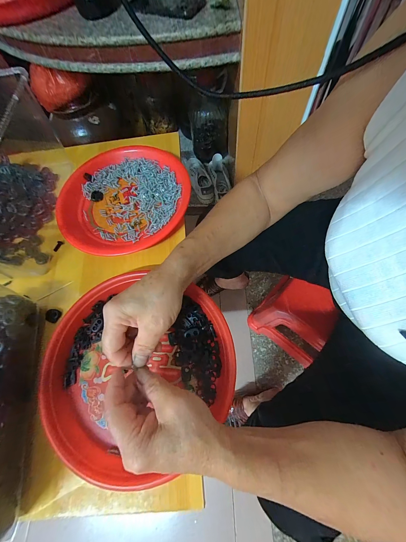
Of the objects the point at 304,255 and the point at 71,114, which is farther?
the point at 71,114

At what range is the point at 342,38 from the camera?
417mm

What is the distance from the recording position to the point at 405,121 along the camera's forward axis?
16.1 cm

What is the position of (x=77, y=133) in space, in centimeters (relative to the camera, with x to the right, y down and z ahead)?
(-48.0, -52.6, 80.9)

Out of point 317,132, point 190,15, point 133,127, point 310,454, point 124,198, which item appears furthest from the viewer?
point 133,127

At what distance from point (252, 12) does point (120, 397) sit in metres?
0.640

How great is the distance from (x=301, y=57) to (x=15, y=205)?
64.8 cm

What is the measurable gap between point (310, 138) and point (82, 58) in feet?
1.912

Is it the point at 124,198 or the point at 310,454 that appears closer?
the point at 310,454

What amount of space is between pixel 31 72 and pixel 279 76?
0.715 metres

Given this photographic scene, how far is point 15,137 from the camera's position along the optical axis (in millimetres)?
435

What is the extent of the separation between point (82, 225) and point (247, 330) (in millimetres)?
636

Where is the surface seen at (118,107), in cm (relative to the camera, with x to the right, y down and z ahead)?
(-33.4, -64.2, 83.1)

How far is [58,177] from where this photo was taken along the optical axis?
1.380ft

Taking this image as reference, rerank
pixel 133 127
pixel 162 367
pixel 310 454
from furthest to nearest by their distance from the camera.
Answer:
pixel 133 127
pixel 162 367
pixel 310 454

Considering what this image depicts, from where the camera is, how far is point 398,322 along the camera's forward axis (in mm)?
203

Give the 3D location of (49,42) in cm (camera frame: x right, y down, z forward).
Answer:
(-33.5, -49.8, 46.1)

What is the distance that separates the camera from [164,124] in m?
1.048

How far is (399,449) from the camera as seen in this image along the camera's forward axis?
204mm

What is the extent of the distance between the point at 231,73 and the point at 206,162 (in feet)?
1.162

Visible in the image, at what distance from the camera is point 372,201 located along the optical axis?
0.204 m

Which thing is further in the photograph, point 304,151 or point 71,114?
point 71,114

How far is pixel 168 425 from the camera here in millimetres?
171
